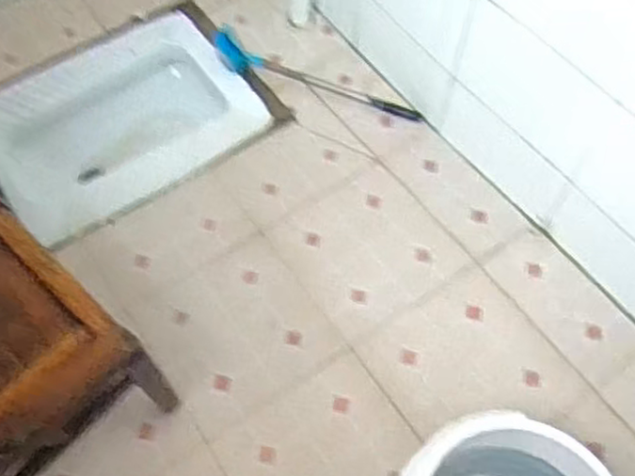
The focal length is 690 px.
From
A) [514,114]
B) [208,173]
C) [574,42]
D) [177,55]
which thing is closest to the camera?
[574,42]

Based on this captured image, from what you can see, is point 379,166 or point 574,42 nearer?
point 574,42

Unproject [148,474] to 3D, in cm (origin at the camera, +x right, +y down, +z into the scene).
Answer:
(-27.8, 38.9, 112.3)

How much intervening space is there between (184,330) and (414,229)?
1.604 feet

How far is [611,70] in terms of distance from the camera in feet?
3.665

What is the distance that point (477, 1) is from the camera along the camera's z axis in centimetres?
125.1

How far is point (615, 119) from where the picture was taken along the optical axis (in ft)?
3.758

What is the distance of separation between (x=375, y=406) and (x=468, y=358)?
0.186 meters

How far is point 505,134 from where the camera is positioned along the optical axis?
4.402ft

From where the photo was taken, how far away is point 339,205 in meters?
1.409

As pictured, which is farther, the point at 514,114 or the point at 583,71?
the point at 514,114

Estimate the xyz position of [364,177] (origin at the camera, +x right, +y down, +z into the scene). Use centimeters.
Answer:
(9.7, -12.6, 143.9)

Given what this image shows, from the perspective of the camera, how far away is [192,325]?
1.267m

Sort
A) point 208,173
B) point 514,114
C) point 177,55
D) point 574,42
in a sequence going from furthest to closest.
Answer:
point 177,55
point 208,173
point 514,114
point 574,42

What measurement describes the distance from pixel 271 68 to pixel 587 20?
28.57 inches

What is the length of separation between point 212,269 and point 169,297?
9.6 centimetres

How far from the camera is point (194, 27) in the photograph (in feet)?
5.402

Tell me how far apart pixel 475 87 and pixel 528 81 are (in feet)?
0.410

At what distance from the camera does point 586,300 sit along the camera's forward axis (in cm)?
128.5

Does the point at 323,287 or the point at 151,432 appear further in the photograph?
the point at 323,287

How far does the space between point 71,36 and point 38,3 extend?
14.2cm

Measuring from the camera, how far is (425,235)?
1369mm

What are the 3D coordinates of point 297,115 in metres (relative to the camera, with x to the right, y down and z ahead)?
(-0.045, -0.276, 1.549)
